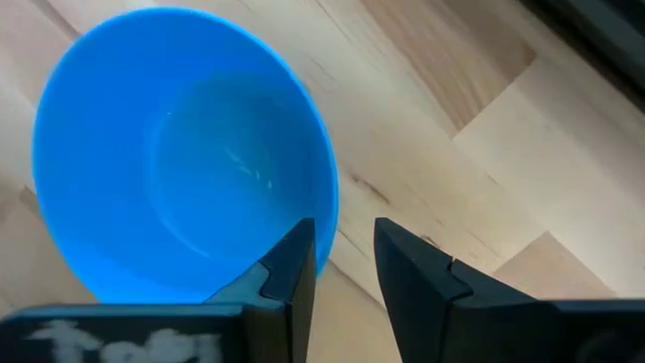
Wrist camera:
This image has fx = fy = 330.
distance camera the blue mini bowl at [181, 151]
About 16.4 cm.
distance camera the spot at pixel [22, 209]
About 19.4 cm.
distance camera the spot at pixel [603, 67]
About 12.2 cm.
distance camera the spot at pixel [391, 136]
About 14.4 cm.
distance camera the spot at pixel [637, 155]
About 12.5 cm.
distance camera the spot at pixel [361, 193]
About 15.1 cm.
